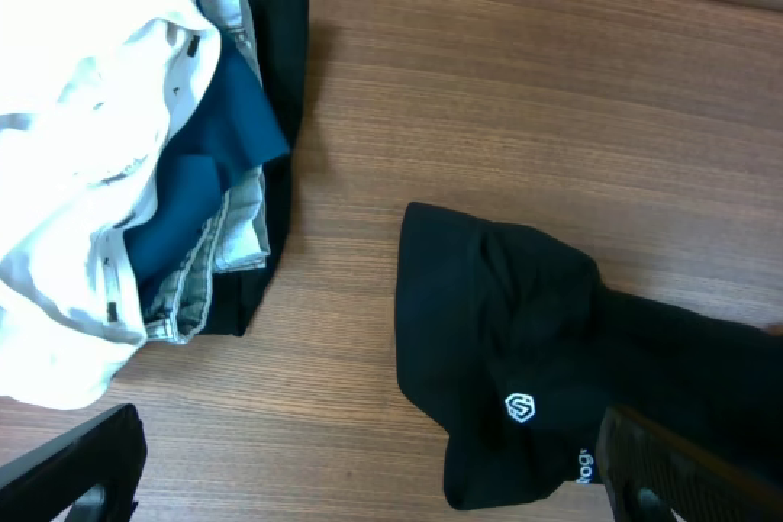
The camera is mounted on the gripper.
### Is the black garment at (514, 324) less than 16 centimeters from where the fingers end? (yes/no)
No.

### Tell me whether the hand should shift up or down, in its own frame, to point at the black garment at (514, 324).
Down.

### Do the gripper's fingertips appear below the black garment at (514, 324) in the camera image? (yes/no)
Yes.

